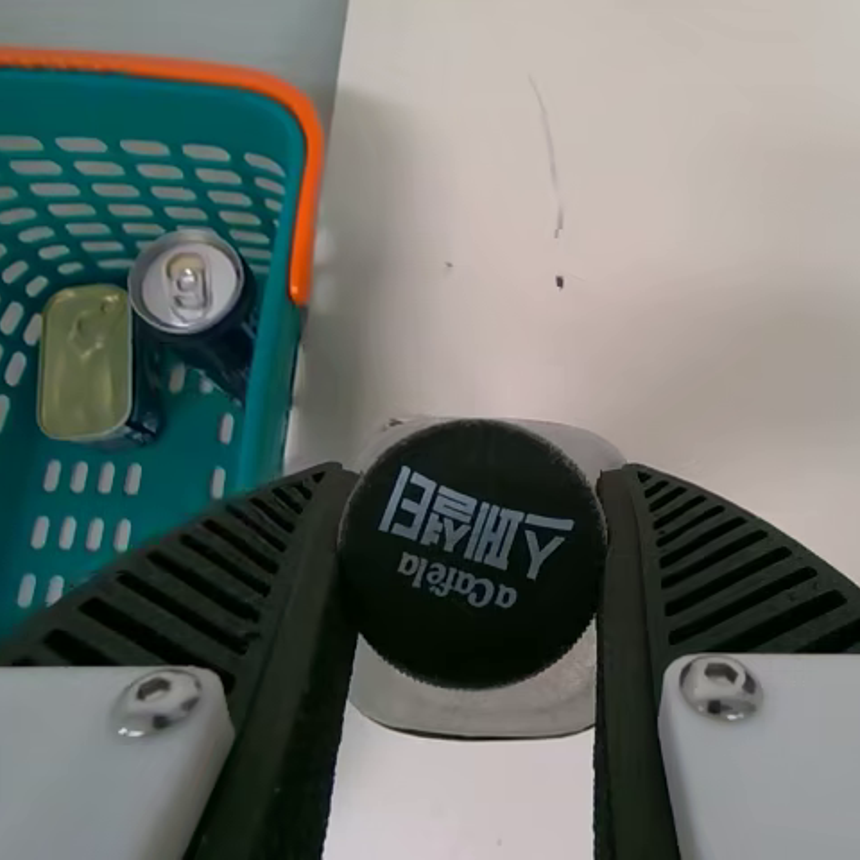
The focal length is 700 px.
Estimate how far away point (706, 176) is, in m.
0.387
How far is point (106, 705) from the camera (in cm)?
6.6
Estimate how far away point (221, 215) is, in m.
0.427
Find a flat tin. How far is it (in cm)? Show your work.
Position in the image: (86, 369)
Edges: (40, 363), (135, 363)
Size in the image = 135 - 40 = 95 px
True size ≈ 5.8 cm
Depth = focal length × true size / size in the image = 700 × 5.8 / 95 = 42.7 cm
